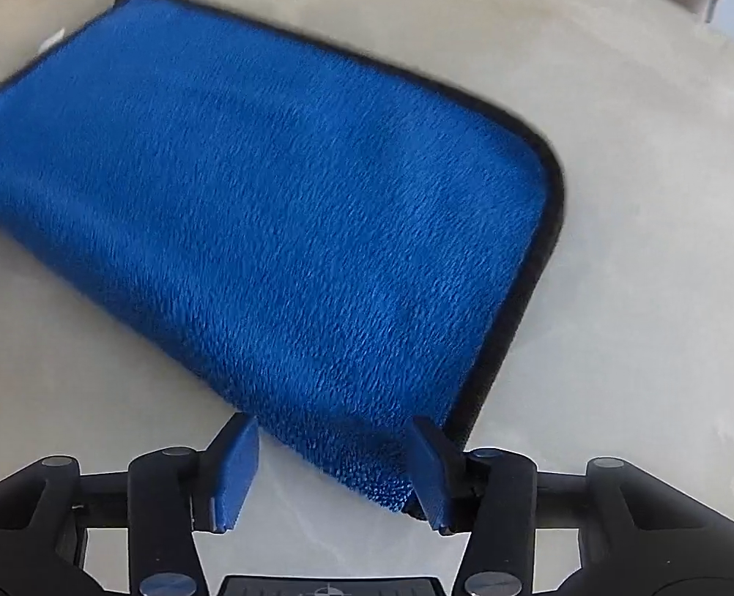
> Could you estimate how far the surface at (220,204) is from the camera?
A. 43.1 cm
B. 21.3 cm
B
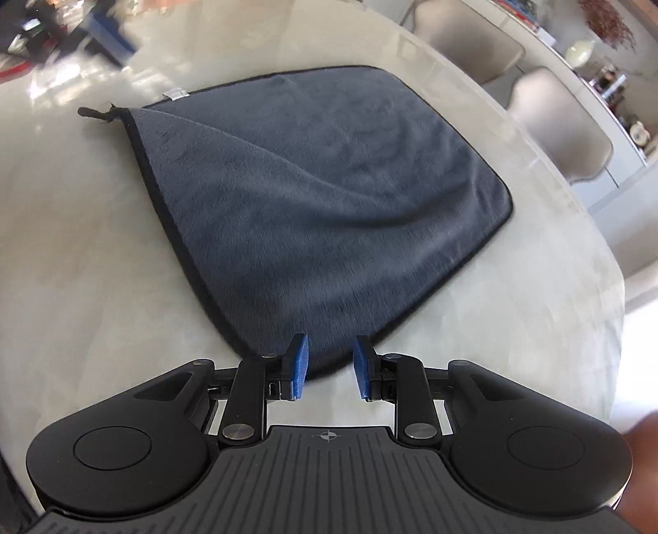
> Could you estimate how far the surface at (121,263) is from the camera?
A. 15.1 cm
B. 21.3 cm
A
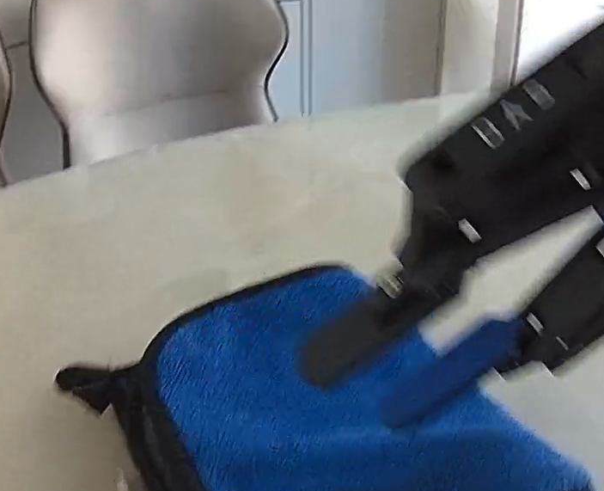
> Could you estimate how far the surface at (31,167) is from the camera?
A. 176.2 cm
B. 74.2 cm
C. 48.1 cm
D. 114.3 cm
D
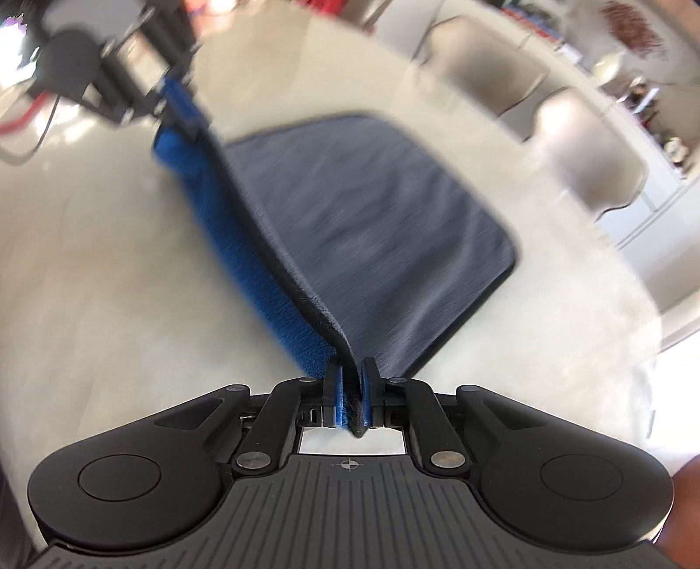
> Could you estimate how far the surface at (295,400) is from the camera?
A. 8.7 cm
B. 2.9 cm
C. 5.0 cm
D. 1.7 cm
A
